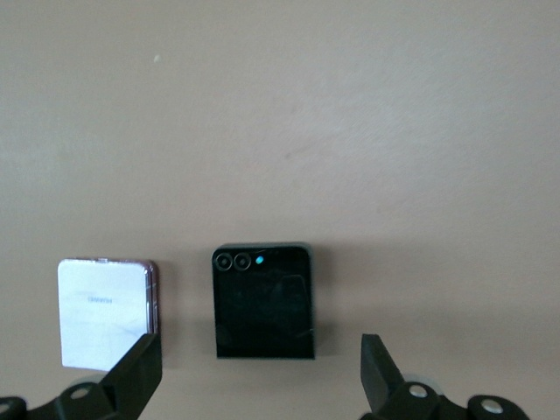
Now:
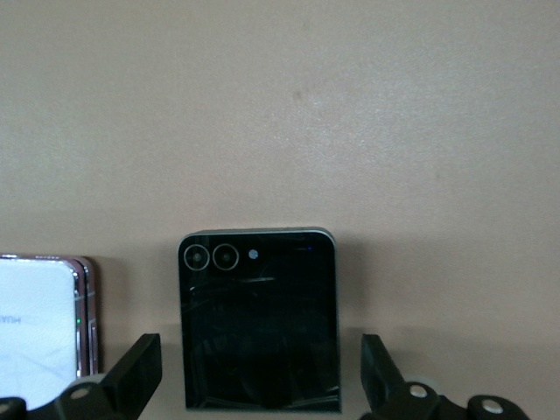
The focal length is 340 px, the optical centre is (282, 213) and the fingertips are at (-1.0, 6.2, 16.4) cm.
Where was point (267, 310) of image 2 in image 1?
[268, 294]
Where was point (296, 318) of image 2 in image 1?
[286, 299]
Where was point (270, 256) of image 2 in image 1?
[270, 261]
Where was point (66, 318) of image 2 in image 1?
[141, 300]
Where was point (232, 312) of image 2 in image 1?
[246, 296]
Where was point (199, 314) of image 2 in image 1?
[225, 298]
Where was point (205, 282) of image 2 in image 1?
[229, 277]
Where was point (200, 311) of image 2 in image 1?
[226, 296]
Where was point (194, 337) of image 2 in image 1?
[222, 312]
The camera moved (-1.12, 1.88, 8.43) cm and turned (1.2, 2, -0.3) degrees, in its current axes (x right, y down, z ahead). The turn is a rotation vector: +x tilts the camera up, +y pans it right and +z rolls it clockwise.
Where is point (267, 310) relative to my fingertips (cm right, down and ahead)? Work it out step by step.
Match in image 1: (268, 294)
Lens distortion: small
Corrected for the turn = (268, 294) rotated by (-1.2, -2, 0.3) degrees = (256, 302)
Disparity in x = 256 - 267 = -11 px
Pixels from centre = 256 - 282 = -26 px
Depth = (focal length * move right - pixels from centre * move ahead) / disparity = (340 * (-1.12) - (-26) * 8.43) / (-11) = (-380.8 - (-219.18)) / (-11) = -161.62 / (-11) = 14.7 cm
Right of the camera = (x - centre x) * depth / focal length = (267 - 282) * 14.7 / 340 = -0.6 cm
Down from the camera = (y - centre y) * depth / focal length = (310 - 213) * 14.7 / 340 = 4.2 cm
From the fingertips = (right, down, depth) - fingertips = (-0.6, 4.2, 14.7) - (-1.0, 6.2, 16.4) = (0.4, -2.0, -1.7) cm
Would the fingertips close on that exact spot? no
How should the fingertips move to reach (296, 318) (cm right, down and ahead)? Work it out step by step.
Match in image 1: (286, 299)
Lens distortion: small
Corrected for the turn = (286, 299) rotated by (-1.2, -2, 0.3) degrees = (274, 307)
Disparity in x = 274 - 296 = -22 px
Pixels from centre = 274 - 282 = -8 px
Depth = (focal length * move right - pixels from centre * move ahead) / disparity = (340 * (-1.12) - (-8) * 8.43) / (-22) = (-380.8 - (-67.44)) / (-22) = -313.36 / (-22) = 14.2 cm
Right of the camera = (x - centre x) * depth / focal length = (296 - 282) * 14.2 / 340 = 0.6 cm
Down from the camera = (y - centre y) * depth / focal length = (318 - 213) * 14.2 / 340 = 4.4 cm
From the fingertips = (right, down, depth) - fingertips = (0.6, 4.4, 14.2) - (-1.0, 6.2, 16.4) = (1.6, -1.8, -2.2) cm
Would the fingertips close on that exact spot? no
